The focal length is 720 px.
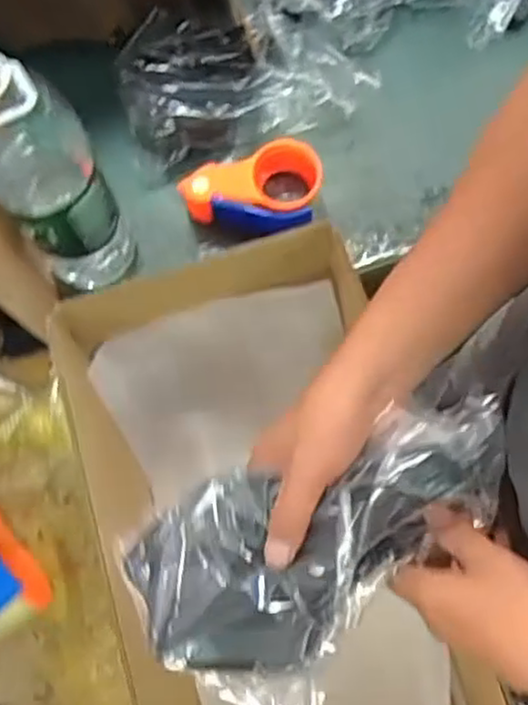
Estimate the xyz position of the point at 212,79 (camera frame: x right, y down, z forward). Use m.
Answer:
(-0.059, -0.315, 0.872)

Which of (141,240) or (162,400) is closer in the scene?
(162,400)

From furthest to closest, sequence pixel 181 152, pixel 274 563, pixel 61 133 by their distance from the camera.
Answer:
pixel 181 152
pixel 61 133
pixel 274 563

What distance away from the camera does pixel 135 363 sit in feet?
2.442

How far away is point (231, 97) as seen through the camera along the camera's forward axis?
2.854ft

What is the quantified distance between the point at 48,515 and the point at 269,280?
12.03 inches

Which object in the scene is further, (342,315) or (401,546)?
(342,315)

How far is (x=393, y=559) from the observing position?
47.4cm

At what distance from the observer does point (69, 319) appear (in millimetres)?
640

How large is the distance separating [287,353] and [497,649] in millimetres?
403

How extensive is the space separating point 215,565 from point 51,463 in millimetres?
295

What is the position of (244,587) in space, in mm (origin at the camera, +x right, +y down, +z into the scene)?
(-13, 153, 457)

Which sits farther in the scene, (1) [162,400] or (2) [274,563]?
(1) [162,400]

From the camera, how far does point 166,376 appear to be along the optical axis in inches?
29.86

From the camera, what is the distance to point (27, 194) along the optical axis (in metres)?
0.794

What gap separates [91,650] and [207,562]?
0.261 meters

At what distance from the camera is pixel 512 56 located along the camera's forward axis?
2.980 feet

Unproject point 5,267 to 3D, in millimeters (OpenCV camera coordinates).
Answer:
(-231, -75, 664)

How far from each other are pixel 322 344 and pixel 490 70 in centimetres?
43.0

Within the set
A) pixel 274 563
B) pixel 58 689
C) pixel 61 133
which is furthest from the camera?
pixel 61 133

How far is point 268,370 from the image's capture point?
2.496 ft

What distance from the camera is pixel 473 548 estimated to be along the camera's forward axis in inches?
17.50

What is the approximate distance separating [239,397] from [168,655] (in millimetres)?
360
